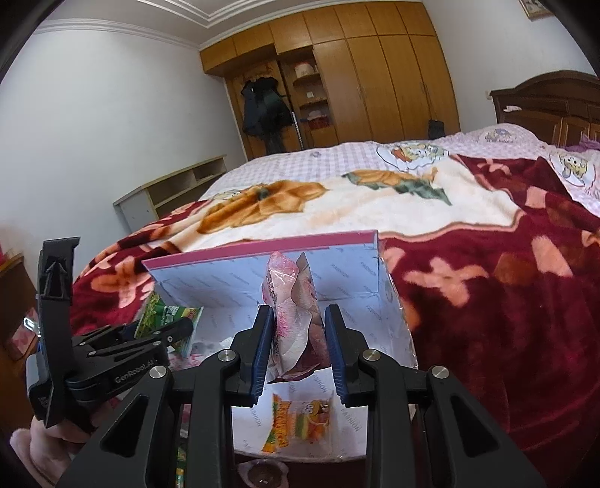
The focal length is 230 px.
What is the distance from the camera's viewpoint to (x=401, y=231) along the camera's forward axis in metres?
0.35

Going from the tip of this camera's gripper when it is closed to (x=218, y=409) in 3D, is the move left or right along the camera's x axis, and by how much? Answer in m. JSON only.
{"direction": "left", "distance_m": 0.024}

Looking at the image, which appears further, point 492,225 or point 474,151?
point 474,151

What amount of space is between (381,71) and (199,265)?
115.57 inches

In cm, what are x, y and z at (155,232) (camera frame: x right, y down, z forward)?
(-36.4, -5.0, 49.5)

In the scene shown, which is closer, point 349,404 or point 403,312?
point 349,404

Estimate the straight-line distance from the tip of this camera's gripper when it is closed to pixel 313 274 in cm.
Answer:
9.4

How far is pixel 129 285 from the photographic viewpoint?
38.5 cm

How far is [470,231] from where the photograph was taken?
0.947ft

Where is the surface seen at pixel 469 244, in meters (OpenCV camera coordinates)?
(0.233, -0.011, 0.256)

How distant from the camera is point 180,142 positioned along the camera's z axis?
193.4cm

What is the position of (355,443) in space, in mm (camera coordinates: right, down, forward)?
(41, 140, 123)

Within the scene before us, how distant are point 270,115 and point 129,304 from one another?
3085 mm

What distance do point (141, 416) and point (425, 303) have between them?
226 mm

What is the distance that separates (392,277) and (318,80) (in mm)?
3265

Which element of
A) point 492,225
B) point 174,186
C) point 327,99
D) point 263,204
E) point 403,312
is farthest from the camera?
point 327,99

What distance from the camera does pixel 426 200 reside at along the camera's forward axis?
0.43m

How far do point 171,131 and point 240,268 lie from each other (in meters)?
2.32

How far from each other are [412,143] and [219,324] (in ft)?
3.26

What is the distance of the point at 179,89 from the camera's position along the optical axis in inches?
72.60

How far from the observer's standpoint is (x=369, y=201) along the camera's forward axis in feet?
1.58

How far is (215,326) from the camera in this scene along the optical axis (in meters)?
0.26

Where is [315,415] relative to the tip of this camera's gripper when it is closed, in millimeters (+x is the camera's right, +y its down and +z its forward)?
(10, 78, 3)

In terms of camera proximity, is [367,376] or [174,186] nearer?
[367,376]

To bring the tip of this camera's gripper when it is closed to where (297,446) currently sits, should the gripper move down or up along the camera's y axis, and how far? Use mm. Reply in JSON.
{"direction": "down", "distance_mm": 97}

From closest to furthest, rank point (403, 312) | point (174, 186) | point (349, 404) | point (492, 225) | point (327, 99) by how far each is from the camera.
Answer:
point (349, 404), point (403, 312), point (492, 225), point (174, 186), point (327, 99)

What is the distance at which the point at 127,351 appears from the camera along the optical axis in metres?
0.12
